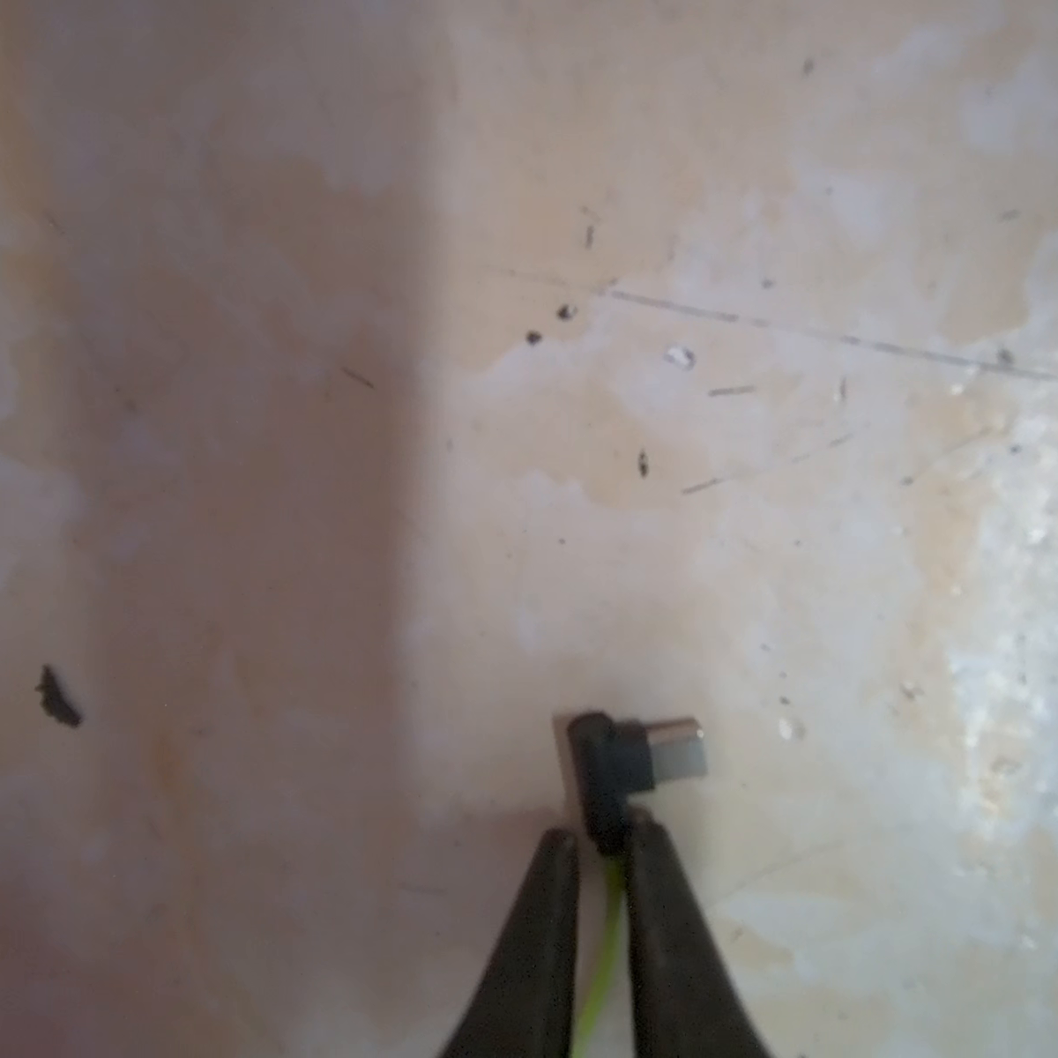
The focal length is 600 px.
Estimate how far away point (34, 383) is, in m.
0.093
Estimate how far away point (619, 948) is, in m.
0.096
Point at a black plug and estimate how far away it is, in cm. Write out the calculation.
Position in the image: (627, 755)
Opposite edges: (578, 790), (705, 764)
Size in the image = sqrt((705 - 578)^2 + (790 - 764)^2) = 130 px
True size ≈ 1.9 cm
Distance from the camera = focal length * true size / size in the image = 600 * 1.9 / 130 = 8.8 cm
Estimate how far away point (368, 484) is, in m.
0.088
